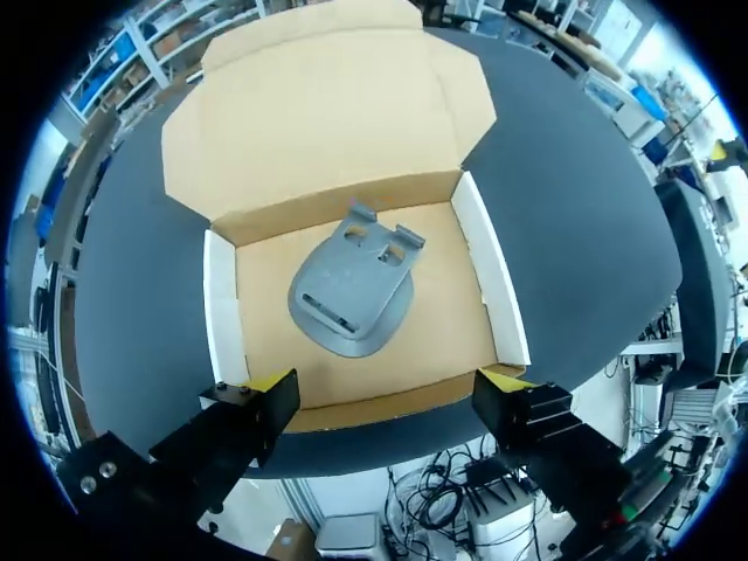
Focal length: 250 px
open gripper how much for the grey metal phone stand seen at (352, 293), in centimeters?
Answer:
8.5
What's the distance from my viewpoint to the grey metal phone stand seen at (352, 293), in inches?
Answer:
6.6
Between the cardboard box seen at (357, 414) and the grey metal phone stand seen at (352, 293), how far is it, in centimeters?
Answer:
8.2
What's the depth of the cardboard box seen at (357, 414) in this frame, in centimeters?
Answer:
14.5
